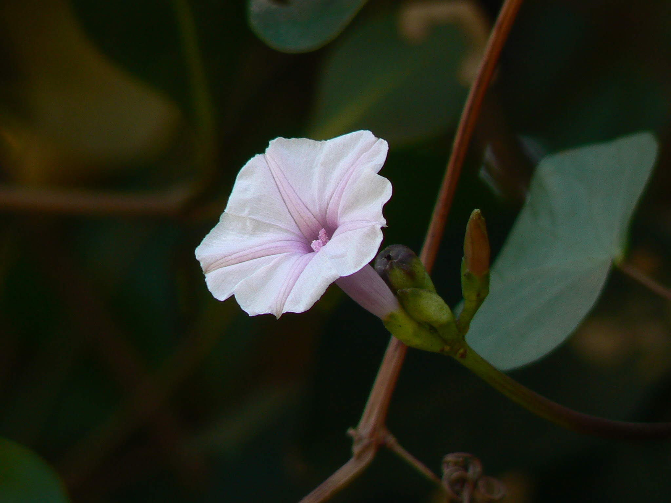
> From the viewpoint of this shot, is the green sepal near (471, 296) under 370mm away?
yes
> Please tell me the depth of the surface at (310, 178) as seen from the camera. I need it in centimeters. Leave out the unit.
18.7
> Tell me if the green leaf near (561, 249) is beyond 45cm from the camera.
no
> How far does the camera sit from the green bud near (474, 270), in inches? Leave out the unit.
7.0
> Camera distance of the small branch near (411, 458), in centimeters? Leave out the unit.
19.3
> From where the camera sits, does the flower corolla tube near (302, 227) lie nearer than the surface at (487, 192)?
yes
